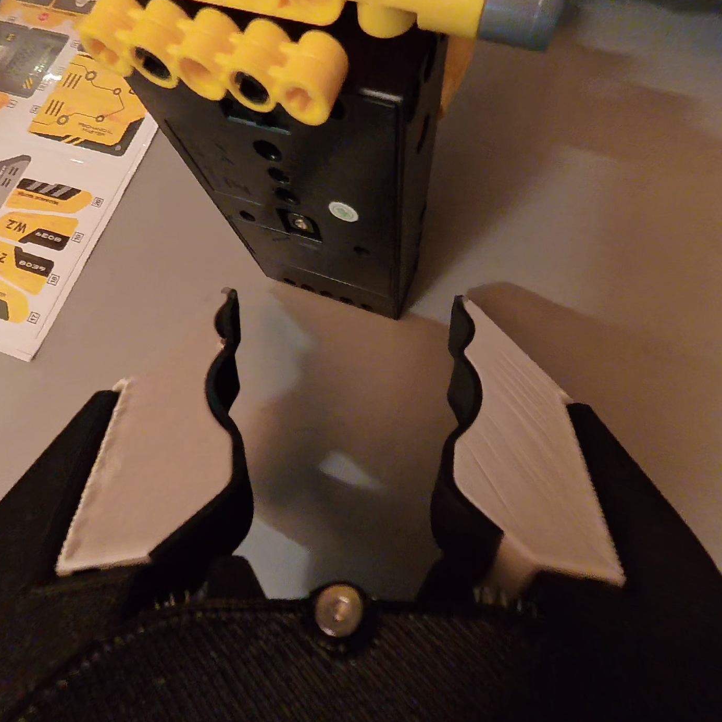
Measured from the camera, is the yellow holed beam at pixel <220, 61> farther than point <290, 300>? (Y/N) N
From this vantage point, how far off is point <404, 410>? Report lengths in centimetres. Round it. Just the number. 15
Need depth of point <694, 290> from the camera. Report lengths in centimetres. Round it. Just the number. 16
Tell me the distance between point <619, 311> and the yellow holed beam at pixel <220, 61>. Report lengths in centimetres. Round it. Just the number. 16
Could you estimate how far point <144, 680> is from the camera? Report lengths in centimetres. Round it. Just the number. 5
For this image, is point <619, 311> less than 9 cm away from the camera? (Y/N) N
